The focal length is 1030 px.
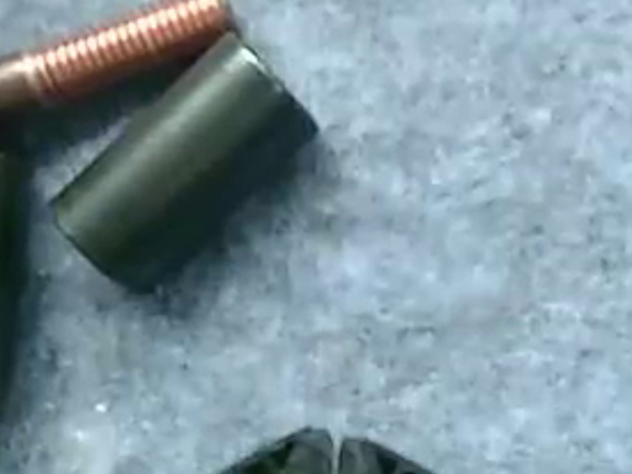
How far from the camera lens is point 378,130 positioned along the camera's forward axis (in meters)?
0.146

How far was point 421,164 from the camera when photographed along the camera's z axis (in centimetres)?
14.4

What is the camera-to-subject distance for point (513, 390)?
13.5 cm

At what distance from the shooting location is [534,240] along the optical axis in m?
0.138

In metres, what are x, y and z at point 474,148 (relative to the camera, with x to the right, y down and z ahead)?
(0.022, -0.012, 0.142)

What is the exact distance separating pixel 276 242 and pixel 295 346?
0.048 ft

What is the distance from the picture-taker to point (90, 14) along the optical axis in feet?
0.519

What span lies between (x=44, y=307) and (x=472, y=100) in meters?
0.067

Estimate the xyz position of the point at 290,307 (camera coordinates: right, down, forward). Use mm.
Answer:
(-3, 10, 144)

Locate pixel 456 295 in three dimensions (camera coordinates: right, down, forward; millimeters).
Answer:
(19, 8, 139)

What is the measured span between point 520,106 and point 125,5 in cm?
6.0

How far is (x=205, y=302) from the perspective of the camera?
0.480ft

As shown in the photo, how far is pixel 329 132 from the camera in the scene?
14.7cm

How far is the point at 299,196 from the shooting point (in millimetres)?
146

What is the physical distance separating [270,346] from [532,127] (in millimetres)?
47

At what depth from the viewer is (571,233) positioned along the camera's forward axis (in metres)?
0.138

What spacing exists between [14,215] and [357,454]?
0.060 m
